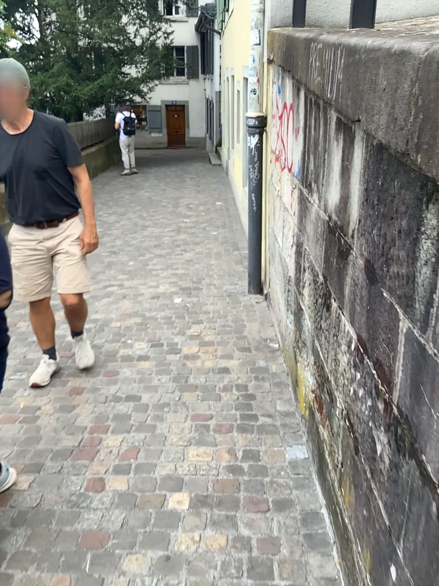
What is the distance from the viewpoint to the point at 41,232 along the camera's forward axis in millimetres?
2848

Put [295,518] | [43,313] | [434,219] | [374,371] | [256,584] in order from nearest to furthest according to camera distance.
[434,219] < [374,371] < [256,584] < [295,518] < [43,313]

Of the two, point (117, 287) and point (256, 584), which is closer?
point (256, 584)

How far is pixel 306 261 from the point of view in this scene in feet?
7.81

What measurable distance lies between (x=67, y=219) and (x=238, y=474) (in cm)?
152

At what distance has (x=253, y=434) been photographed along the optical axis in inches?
101

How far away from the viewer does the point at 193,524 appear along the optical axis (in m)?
2.00

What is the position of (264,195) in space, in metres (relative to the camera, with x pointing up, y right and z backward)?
(0.74, 0.34, -4.31)

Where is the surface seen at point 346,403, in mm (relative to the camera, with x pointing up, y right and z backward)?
(-320, 367, -1636)

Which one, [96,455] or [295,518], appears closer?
[295,518]

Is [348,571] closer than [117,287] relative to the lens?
Yes

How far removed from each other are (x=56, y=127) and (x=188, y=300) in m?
1.95

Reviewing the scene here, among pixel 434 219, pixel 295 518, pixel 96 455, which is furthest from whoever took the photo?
pixel 96 455

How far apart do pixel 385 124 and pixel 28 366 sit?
9.60ft

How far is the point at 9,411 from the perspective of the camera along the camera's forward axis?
112 inches

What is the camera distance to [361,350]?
1.44 meters

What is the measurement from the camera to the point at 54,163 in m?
2.77

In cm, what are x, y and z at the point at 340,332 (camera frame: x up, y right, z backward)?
(-12, 36, -168)

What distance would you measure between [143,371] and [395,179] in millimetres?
2344

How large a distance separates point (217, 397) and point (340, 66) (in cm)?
193

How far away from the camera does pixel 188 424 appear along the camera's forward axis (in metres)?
2.67

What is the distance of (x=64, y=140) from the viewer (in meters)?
2.79

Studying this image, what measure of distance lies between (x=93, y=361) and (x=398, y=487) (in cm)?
251
